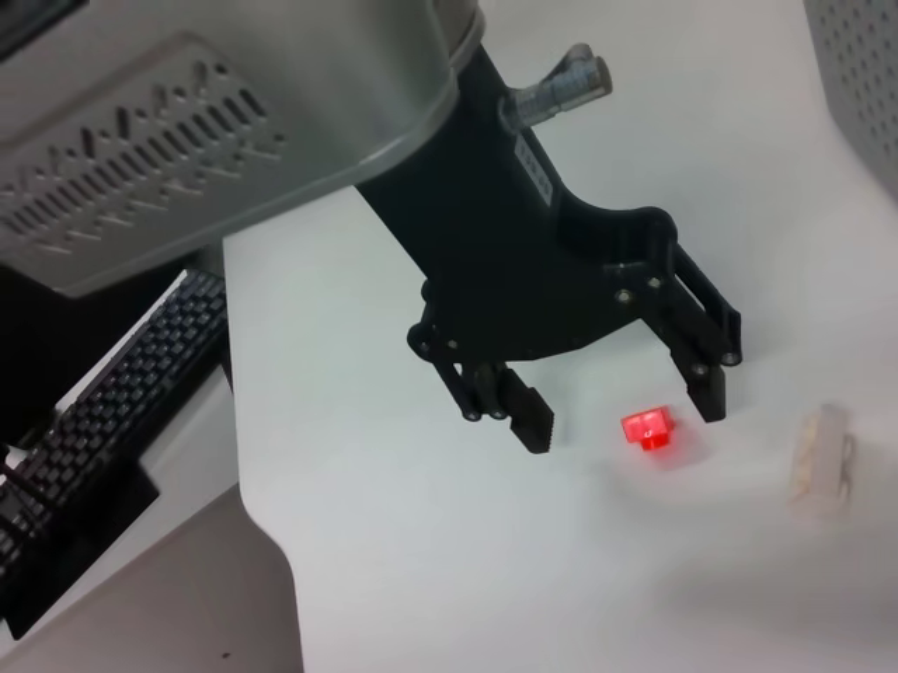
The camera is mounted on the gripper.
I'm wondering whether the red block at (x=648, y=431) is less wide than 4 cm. yes
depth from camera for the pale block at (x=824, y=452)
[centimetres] about 27.6 cm
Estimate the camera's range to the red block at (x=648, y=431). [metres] about 0.309 m
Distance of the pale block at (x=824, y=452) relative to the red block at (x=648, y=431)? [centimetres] about 5.9 cm
